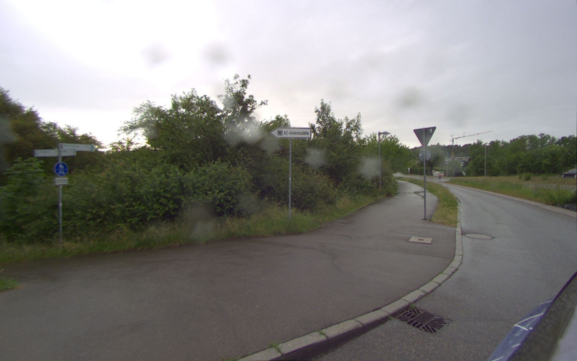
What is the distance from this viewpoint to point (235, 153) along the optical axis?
1282cm

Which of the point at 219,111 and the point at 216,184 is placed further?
the point at 219,111

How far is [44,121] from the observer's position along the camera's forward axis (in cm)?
1433

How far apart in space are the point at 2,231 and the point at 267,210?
8.46 m

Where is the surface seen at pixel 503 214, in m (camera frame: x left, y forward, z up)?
(-9.17, 12.48, -1.51)

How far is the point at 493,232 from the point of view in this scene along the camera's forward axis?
8506 millimetres

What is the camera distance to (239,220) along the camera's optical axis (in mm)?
9492

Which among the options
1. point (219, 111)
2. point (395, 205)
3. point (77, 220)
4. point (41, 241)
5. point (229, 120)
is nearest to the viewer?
point (77, 220)

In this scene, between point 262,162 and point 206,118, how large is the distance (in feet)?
9.73

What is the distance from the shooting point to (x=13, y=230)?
9626 millimetres

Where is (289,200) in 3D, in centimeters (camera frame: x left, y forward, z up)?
(-22, 1247, -94)

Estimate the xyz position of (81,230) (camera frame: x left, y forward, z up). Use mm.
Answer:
(6112, 8973, -1546)

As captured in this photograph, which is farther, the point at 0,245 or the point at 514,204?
the point at 514,204

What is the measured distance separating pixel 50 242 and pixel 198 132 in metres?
6.12

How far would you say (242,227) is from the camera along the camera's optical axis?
937 cm

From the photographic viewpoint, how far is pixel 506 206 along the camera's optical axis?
15889mm

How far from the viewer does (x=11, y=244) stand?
30.1 feet

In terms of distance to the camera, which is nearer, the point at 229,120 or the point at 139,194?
the point at 139,194

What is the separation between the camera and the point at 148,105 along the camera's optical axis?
15.7 m

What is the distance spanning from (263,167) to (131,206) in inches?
214

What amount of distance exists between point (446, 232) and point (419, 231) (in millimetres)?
688

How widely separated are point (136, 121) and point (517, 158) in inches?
3344

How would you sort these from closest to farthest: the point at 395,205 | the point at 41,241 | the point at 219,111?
1. the point at 41,241
2. the point at 219,111
3. the point at 395,205
